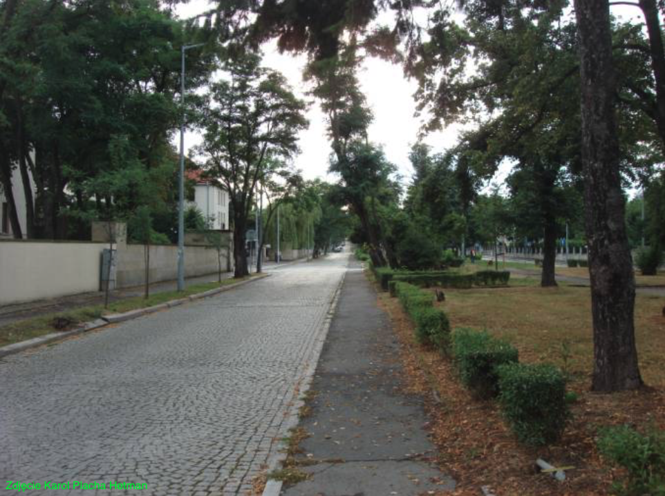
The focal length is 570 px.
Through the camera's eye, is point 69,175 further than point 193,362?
Yes

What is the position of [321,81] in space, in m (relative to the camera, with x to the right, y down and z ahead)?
(-0.19, -2.90, 9.93)

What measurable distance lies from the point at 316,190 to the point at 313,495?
36218 millimetres

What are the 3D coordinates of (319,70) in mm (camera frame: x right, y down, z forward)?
(-199, -2622, 8391)

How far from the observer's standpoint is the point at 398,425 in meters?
5.59

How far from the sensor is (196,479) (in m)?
4.34

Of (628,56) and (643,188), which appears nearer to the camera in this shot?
(628,56)

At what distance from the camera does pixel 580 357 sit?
827 cm

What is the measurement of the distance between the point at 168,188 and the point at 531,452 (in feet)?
97.4

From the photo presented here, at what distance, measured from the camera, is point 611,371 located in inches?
223

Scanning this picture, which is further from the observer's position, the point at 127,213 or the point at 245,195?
the point at 245,195

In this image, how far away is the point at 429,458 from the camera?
4.65m

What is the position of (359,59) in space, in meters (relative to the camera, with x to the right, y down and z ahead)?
(0.43, -2.97, 8.95)

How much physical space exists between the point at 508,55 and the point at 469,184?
5440 millimetres

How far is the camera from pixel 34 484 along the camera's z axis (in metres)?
4.23

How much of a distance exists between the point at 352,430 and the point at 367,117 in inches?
1073

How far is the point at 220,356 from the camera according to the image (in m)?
9.49

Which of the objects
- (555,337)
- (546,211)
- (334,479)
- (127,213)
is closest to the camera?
(334,479)

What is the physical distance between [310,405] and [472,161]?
11.5m

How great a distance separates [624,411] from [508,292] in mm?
16890

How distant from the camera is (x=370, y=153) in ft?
97.7

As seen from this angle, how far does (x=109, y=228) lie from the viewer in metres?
17.5

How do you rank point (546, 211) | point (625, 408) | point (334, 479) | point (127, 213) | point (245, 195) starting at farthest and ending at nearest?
point (245, 195) > point (546, 211) > point (127, 213) > point (625, 408) > point (334, 479)
